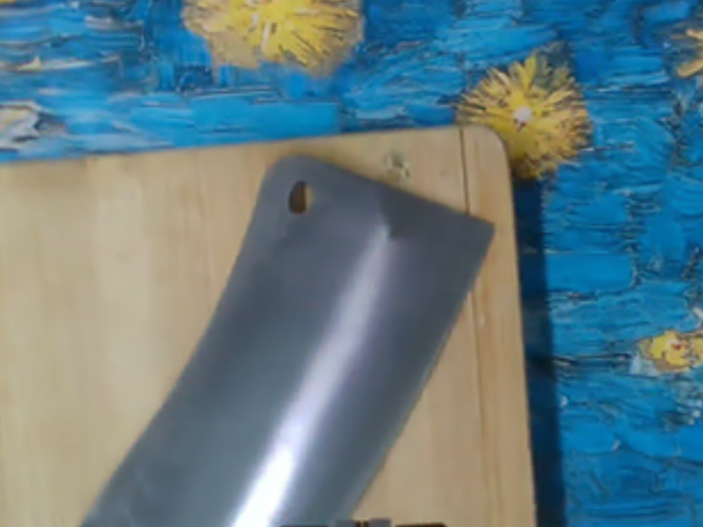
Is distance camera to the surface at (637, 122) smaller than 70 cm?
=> yes
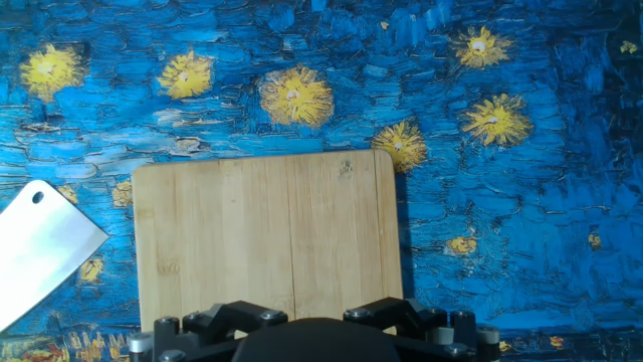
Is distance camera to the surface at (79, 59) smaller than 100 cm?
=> yes
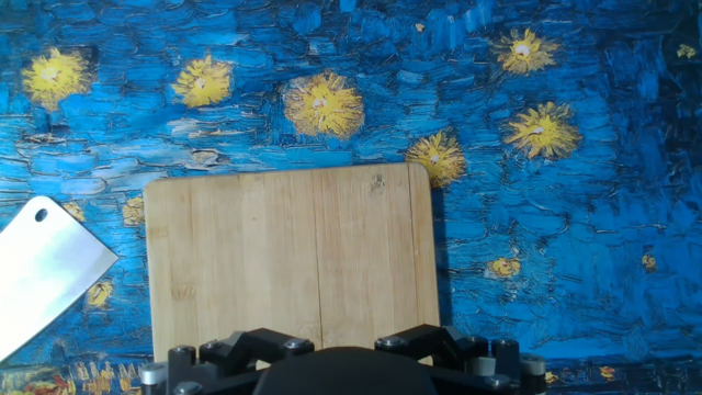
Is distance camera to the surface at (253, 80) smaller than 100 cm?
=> yes
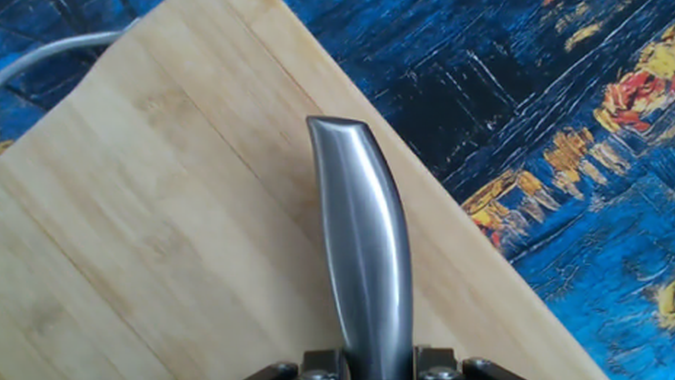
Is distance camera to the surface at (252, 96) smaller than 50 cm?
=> yes
